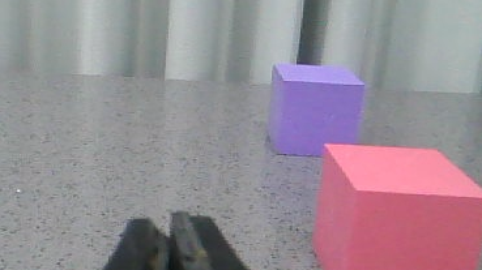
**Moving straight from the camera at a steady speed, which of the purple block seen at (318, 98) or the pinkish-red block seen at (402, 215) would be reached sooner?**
the pinkish-red block

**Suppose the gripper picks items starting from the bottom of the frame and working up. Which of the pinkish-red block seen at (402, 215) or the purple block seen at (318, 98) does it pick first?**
the pinkish-red block

